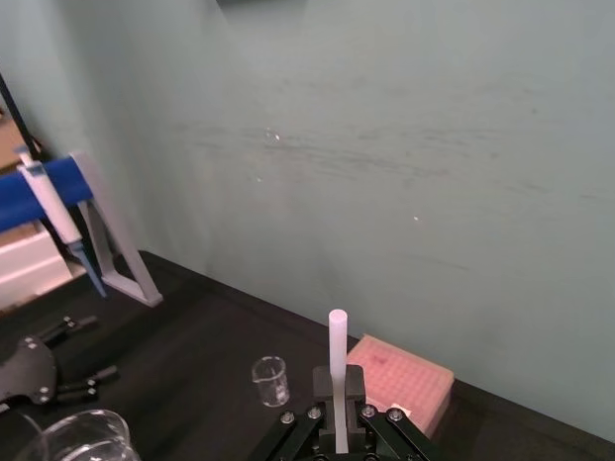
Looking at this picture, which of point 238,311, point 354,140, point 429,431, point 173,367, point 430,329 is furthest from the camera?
point 430,329

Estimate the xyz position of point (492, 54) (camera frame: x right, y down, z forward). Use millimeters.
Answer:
(261, -247, 543)

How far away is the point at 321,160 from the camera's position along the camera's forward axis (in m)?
0.819

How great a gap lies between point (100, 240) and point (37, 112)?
4.080ft

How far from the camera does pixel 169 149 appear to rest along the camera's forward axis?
45.22 inches

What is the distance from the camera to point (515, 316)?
70.5cm

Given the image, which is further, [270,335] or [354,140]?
[354,140]

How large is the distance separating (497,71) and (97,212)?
684 millimetres

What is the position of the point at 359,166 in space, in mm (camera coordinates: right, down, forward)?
(103, -125, 767)

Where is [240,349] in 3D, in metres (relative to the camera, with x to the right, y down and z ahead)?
(-0.099, 0.176, 0.574)

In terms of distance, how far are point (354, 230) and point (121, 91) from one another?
835mm

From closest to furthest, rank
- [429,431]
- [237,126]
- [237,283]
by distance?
[429,431] → [237,126] → [237,283]

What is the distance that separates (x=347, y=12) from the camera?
0.643 meters

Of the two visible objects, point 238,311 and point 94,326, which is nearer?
point 94,326

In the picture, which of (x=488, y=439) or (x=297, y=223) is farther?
(x=297, y=223)

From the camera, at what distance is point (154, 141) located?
3.865 feet

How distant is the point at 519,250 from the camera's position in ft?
2.117

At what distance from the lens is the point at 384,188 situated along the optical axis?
0.754 meters

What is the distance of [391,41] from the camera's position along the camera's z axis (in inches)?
24.46

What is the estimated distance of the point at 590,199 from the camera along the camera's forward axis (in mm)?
548

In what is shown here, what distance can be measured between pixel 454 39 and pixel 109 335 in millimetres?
707

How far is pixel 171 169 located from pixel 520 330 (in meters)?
1.009

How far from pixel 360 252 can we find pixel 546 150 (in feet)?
1.379
